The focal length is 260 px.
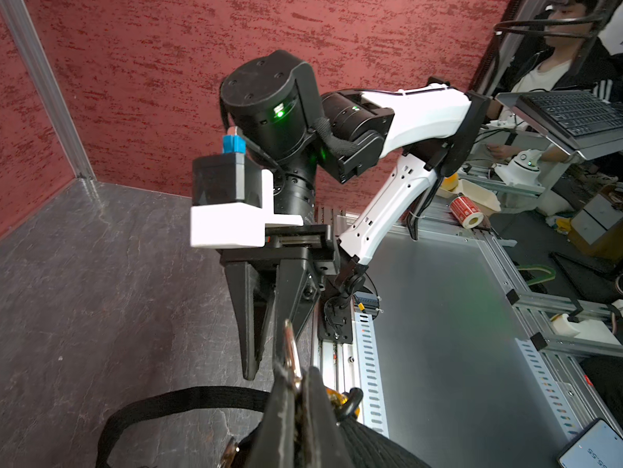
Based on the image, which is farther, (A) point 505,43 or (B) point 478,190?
(B) point 478,190

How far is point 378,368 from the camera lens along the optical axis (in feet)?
1.679

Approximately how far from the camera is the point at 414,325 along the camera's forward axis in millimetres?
594

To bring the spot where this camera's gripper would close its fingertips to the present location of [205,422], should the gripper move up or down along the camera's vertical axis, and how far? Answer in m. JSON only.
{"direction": "down", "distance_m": 0.224}

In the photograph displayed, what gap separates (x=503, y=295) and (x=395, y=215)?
0.459m

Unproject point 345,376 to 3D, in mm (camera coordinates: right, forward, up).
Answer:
(62, 490, -245)

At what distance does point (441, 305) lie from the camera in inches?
25.51

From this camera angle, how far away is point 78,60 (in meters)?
0.589

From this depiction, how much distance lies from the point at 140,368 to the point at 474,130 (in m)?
0.642

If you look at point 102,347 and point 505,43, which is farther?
point 505,43

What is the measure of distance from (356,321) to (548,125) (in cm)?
50.4

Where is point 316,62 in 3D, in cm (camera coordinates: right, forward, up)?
(1.0, 58.3, 35.6)

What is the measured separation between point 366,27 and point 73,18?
0.631 meters

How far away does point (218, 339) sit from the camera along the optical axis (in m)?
0.492

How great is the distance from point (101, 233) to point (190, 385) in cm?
42.3

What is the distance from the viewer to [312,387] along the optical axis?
82 mm

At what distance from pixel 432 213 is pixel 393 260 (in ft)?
0.966

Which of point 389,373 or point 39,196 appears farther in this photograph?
point 39,196

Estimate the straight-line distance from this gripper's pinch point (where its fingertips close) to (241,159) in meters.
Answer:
0.096

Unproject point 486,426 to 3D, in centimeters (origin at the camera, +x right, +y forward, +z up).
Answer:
(30.6, 47.9, -31.6)

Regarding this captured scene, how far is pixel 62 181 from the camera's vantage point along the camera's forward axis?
27.86 inches

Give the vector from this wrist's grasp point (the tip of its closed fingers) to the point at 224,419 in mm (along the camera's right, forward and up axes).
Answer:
(-132, 313, -223)

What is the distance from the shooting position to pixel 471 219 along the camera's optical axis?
875mm

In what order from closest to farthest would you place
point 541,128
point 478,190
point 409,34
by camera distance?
point 541,128, point 409,34, point 478,190

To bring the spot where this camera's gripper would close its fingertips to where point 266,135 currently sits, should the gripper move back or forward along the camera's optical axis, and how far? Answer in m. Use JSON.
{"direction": "forward", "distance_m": 0.104}

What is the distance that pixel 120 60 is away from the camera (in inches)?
23.12

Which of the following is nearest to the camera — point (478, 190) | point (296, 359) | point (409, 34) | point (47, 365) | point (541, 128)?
point (296, 359)
